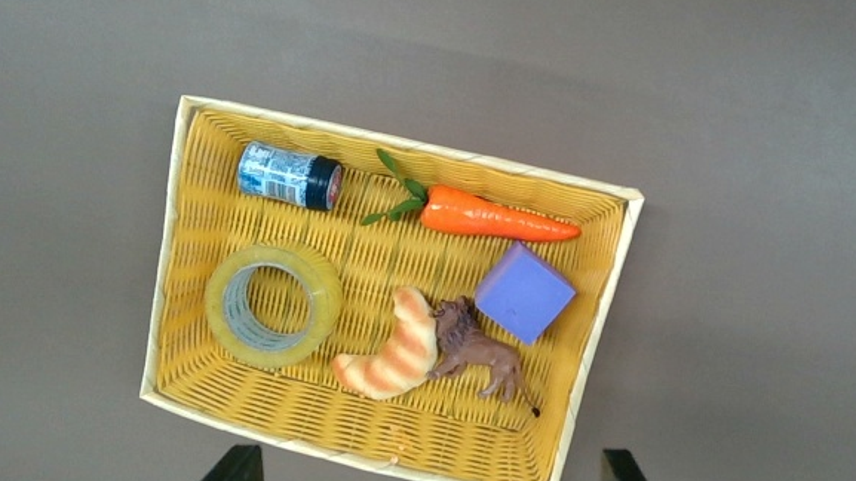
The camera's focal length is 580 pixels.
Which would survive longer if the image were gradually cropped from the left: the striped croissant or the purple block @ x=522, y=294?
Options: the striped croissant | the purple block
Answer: the purple block
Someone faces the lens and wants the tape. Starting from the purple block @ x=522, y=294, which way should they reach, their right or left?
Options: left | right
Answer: right
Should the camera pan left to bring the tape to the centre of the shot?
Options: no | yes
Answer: yes
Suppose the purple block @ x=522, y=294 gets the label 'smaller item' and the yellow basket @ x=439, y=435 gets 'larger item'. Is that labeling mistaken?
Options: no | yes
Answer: no
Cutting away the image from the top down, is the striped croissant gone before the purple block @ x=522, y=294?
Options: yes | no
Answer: no
